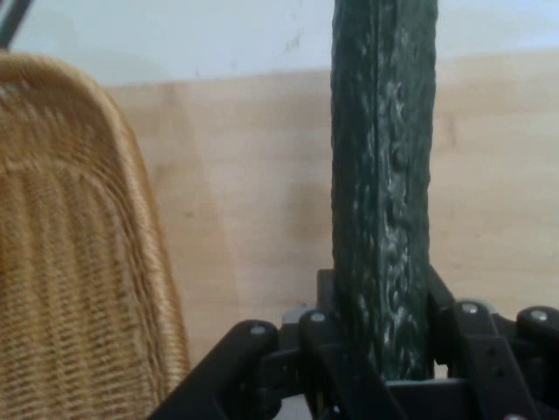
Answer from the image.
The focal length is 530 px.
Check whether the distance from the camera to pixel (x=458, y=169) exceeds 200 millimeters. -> Yes
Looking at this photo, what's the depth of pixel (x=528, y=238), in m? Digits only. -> 0.294
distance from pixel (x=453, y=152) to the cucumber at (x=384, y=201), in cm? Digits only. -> 19.4
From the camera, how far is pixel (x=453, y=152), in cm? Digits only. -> 32.2
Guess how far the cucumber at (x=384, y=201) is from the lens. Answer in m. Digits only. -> 0.147
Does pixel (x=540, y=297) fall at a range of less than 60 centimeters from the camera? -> Yes
